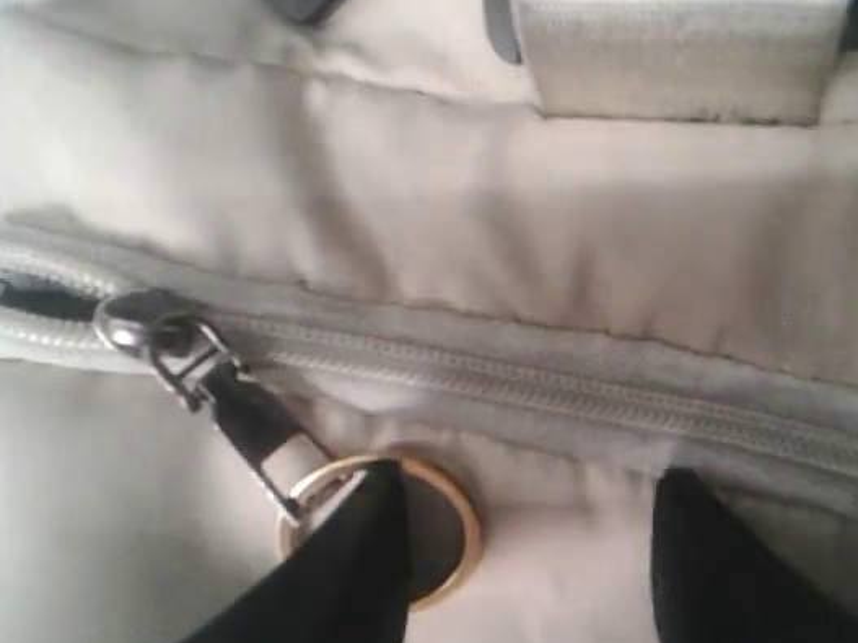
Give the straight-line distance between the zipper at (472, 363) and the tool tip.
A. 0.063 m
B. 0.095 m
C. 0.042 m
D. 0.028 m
D.
